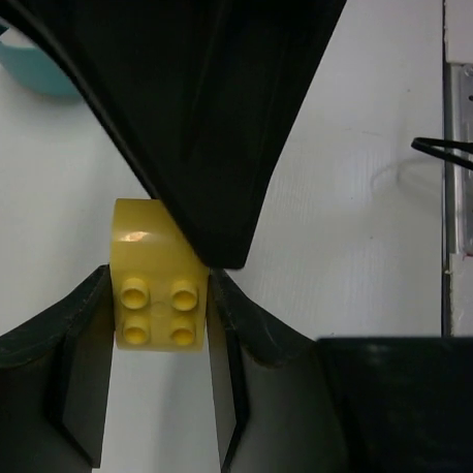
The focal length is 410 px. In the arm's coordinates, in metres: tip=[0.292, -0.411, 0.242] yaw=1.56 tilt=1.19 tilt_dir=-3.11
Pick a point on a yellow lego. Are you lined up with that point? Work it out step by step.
Yellow lego: at (158, 287)
Where the gripper would land if lowered straight down: (161, 276)
Error right in the image: about 0.002 m
Error up in the image: about -0.007 m
Image right, in the arm's axes = (cos(yaw), sin(yaw)) = (cos(1.56), sin(1.56)) = (0.011, 1.000)
Image up, in the arm's axes = (-sin(yaw), cos(yaw)) = (-1.000, 0.011)
Move = error right * image right + error up * image up = 0.002 * (0.011, 1.000) + (-0.007) * (-1.000, 0.011) = (0.007, 0.002) m
Target = tip + move = (0.292, -0.411) + (0.007, 0.002) = (0.299, -0.409) m
Distance to move = sqrt(0.007^2 + 0.002^2) = 0.007 m
Lined up (within 0.02 m)? 0.007 < 0.02, so yes
